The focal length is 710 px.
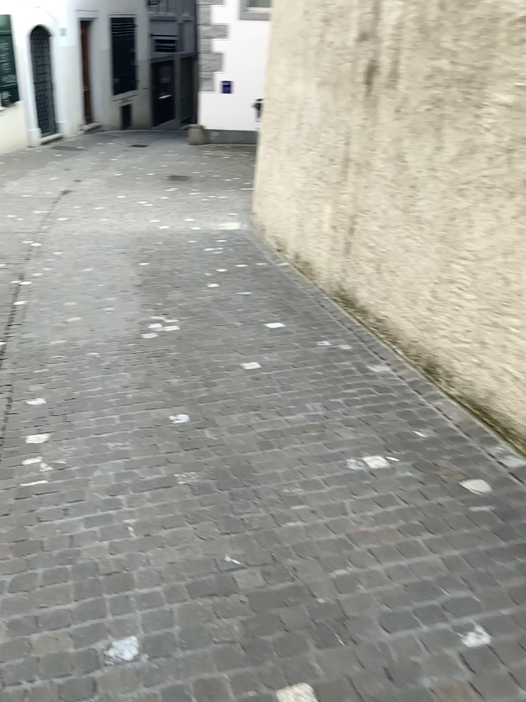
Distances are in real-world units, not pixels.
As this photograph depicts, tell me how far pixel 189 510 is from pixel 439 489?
1.03m

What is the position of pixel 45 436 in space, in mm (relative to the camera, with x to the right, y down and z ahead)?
(-1071, 420, 3461)

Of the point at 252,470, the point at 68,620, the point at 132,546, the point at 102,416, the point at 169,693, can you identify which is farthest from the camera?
the point at 102,416

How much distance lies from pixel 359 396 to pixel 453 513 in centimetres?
123

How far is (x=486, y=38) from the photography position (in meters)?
3.43

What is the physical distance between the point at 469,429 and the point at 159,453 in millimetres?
1511

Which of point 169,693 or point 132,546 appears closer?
point 169,693

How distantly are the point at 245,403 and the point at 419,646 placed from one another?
1.95 m

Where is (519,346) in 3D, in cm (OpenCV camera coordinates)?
(114, -2, 316)

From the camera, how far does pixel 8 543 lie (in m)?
2.57

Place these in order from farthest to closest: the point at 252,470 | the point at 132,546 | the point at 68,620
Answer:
the point at 252,470, the point at 132,546, the point at 68,620

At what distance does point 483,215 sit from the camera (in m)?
3.48

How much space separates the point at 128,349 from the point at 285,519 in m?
2.27

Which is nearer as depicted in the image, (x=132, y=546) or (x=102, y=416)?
(x=132, y=546)

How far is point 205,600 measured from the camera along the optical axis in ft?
7.37

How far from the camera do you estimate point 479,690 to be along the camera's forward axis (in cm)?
187

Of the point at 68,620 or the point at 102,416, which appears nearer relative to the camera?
the point at 68,620

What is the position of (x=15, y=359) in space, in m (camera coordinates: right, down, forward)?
(-1.59, 0.05, 4.51)

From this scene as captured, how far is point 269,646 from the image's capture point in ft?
6.71

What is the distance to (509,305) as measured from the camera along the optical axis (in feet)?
10.6

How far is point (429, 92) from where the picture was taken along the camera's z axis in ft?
13.3

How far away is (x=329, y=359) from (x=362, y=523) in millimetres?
1877

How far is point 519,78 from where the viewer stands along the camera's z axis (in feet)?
10.3
